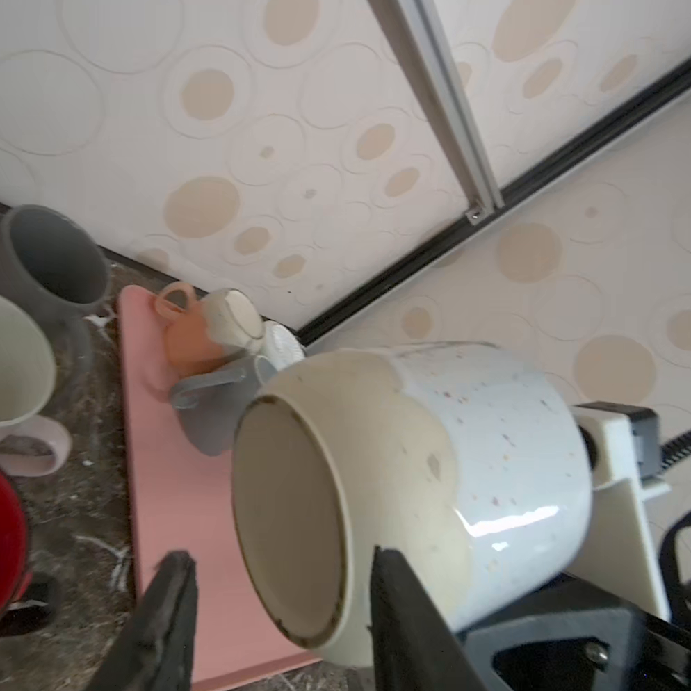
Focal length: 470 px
[request] With pixel x growing to the right, is the grey cup @ (60, 256)'s x-coordinate smaller or larger than the gripper's in the camera image?
[reply] Smaller
[request] If the photo were mistakenly rotated 180 degrees and then flipped left-to-right, which side of centre would the pink tray @ (180, 480) be on, left or right?
[reply] Left
